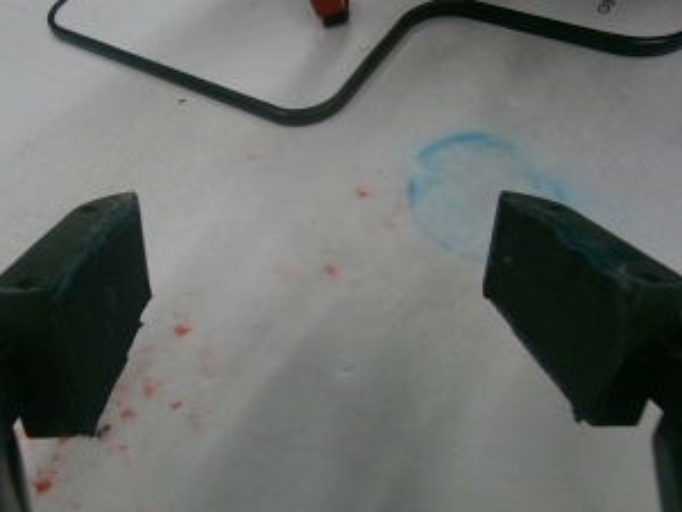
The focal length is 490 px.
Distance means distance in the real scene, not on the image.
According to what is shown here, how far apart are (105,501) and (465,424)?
0.087m

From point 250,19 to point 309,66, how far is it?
42mm

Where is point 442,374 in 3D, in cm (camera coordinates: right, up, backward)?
(2.5, -2.9, -12.4)

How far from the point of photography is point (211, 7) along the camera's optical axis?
20.9 cm

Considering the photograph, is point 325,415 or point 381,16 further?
point 381,16

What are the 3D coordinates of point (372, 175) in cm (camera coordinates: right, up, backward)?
(1.0, 2.6, -15.9)

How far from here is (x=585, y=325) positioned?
0.083m

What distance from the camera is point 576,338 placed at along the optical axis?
8.5cm

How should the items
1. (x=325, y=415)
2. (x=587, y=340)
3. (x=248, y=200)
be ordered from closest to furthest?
1. (x=587, y=340)
2. (x=325, y=415)
3. (x=248, y=200)

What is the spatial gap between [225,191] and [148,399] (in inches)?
2.74

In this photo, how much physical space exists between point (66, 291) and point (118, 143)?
120 mm

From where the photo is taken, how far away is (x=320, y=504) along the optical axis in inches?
4.33

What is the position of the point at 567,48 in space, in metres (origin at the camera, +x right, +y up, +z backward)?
(0.081, 0.075, -0.185)

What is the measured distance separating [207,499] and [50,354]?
6.0cm

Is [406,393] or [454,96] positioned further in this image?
[454,96]

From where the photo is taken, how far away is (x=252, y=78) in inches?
7.21

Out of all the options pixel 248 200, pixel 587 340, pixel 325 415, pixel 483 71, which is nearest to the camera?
pixel 587 340

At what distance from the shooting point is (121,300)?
0.090 m

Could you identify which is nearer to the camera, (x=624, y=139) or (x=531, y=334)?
(x=531, y=334)

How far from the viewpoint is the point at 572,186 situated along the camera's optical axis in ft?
0.501

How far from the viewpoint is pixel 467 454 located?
0.115 meters

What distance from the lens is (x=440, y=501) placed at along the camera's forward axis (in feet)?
0.360

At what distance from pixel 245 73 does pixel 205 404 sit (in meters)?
0.125
